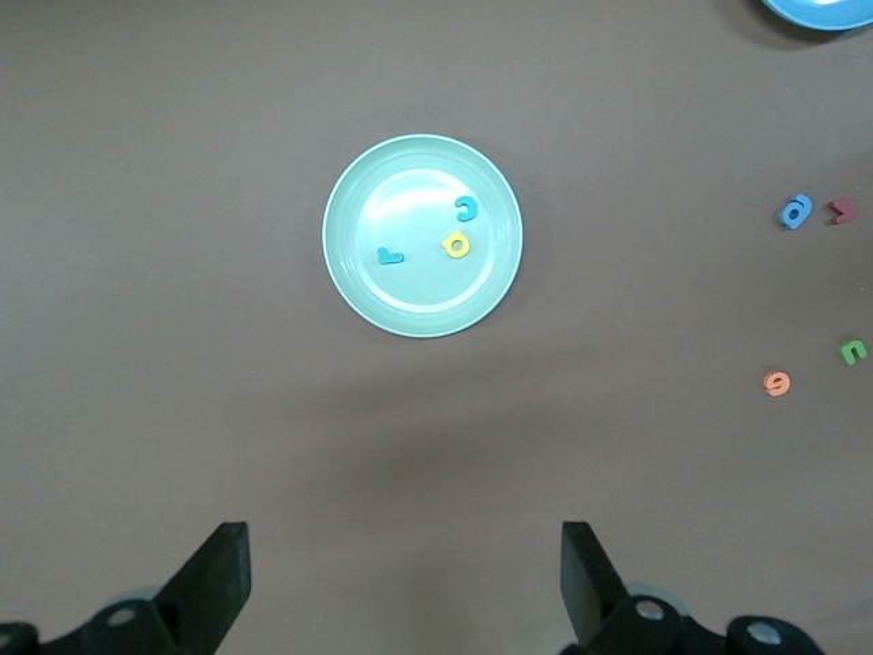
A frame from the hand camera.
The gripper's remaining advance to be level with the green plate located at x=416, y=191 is 38 cm.
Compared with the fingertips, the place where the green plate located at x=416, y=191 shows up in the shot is higher.
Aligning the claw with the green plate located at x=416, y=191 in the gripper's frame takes 1 cm left and 17 cm up.
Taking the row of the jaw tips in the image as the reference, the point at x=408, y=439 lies above it.
